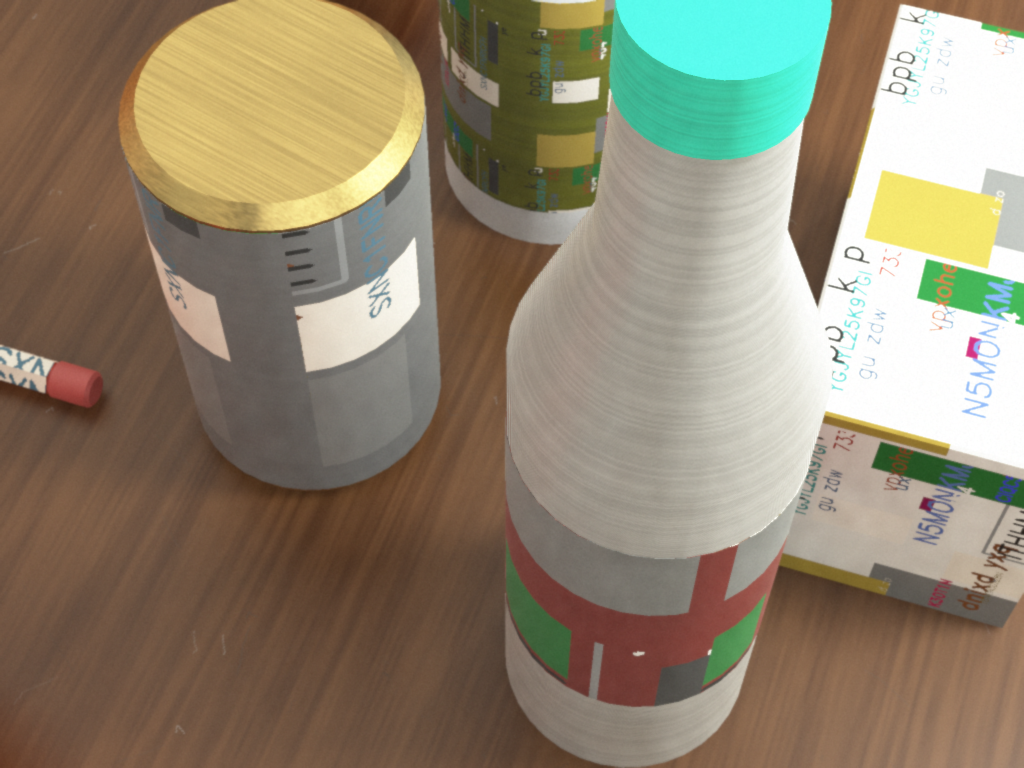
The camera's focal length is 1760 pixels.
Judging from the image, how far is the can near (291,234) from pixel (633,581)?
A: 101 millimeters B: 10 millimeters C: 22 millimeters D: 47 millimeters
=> A
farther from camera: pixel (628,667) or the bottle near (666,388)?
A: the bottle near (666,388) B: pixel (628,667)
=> B
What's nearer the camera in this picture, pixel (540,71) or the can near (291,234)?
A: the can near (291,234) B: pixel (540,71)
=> A
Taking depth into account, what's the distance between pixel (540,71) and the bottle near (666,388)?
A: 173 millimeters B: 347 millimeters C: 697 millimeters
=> A
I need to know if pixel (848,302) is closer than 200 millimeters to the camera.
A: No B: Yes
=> A
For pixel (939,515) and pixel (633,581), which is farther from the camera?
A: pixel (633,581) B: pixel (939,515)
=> B
